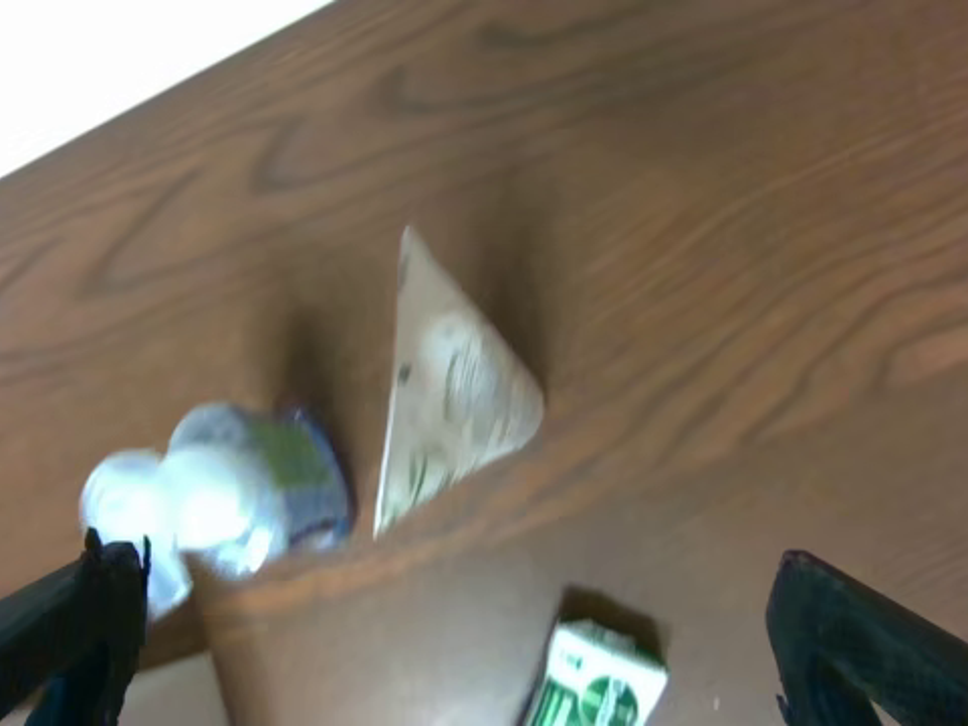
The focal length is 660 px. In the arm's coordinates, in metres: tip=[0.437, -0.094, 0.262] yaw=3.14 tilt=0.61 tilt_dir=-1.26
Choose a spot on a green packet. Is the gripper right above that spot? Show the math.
Green packet: pixel (603, 684)
Where the gripper would land: (562, 496)
Offset right in the image ≈ 0.020 m
Offset up in the image ≈ -0.087 m
Image right, in the arm's axes = (cos(yaw), sin(yaw)) = (cos(3.14), sin(3.14)) = (-1.000, 0.002)
Image up, in the arm's axes = (-sin(yaw), cos(yaw)) = (-0.002, -1.000)
Move = offset right × image right + offset up × image up = 0.020 × (-1.000, 0.002) + (-0.087) × (-0.002, -1.000) = (-0.020, 0.087) m
Goal = tip + move = (0.437, -0.094) + (-0.020, 0.087) = (0.417, -0.007) m
Distance to move = √((-0.020)² + 0.087²) = 0.089 m
Lined up (within 0.02 m)? 0.089 ≥ 0.02, so no
